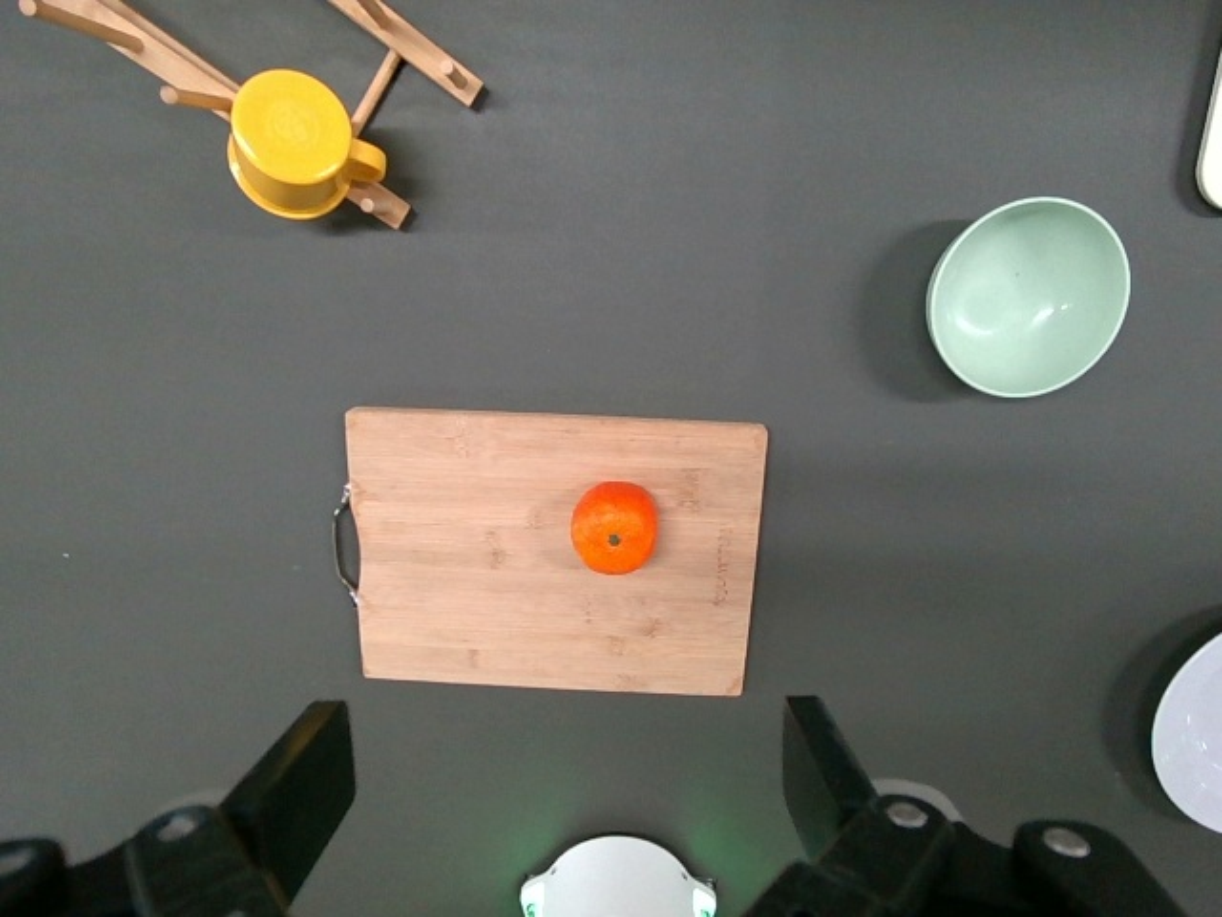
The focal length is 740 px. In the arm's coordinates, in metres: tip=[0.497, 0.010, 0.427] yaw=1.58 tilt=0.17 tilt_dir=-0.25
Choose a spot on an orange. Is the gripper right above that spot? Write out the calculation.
Orange: at (613, 530)
Where the gripper would land: (626, 408)
Gap right in the image ≈ -0.010 m
Gap up in the image ≈ -0.079 m
Image right, in the arm's axes = (cos(yaw), sin(yaw)) = (cos(1.58), sin(1.58)) = (-0.009, 1.000)
Image up, in the arm's axes = (-sin(yaw), cos(yaw)) = (-1.000, -0.009)
Move = gap right × image right + gap up × image up = -0.010 × (-0.009, 1.000) + (-0.079) × (-1.000, -0.009) = (0.079, -0.009) m
Target = tip + move = (0.497, 0.010) + (0.079, -0.009) = (0.576, 0.001) m
Length of the move = √(0.079² + (-0.009)²) = 0.080 m
Lined up (within 0.02 m)? 0.080 ≥ 0.02, so no
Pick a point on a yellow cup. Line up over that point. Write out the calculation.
Yellow cup: at (298, 157)
Where the gripper would land: (626, 408)
Gap right in the image ≈ -0.189 m
Gap up in the image ≈ 0.175 m
Image right, in the arm's axes = (cos(yaw), sin(yaw)) = (cos(1.58), sin(1.58)) = (-0.009, 1.000)
Image up, in the arm's axes = (-sin(yaw), cos(yaw)) = (-1.000, -0.009)
Move = gap right × image right + gap up × image up = -0.189 × (-0.009, 1.000) + 0.175 × (-1.000, -0.009) = (-0.173, -0.191) m
Target = tip + move = (0.497, 0.010) + (-0.173, -0.191) = (0.324, -0.181) m
Length of the move = √((-0.173)² + (-0.191)²) = 0.258 m
Lined up before the move (within 0.02 m)? 0.258 ≥ 0.02, so no
